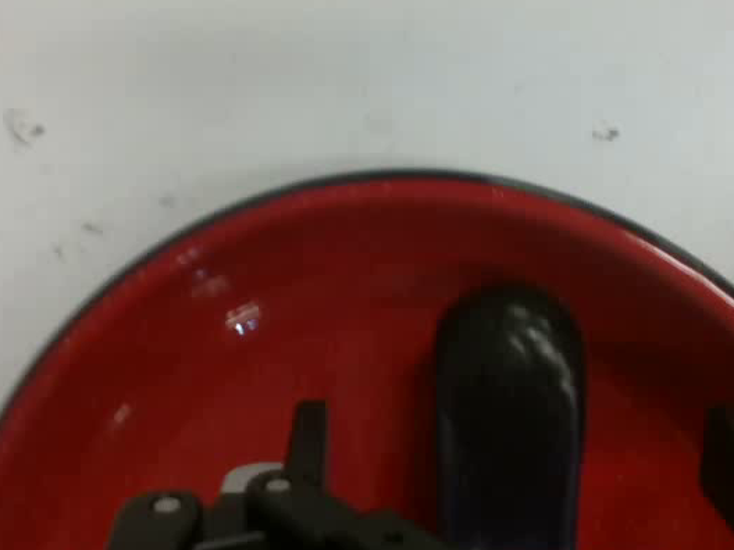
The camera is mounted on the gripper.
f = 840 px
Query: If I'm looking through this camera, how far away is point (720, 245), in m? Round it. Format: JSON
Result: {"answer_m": 0.24}
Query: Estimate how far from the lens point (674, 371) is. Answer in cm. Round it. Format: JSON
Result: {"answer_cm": 22}
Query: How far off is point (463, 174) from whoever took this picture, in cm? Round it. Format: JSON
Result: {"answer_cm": 23}
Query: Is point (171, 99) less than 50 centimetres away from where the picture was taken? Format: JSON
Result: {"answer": true}
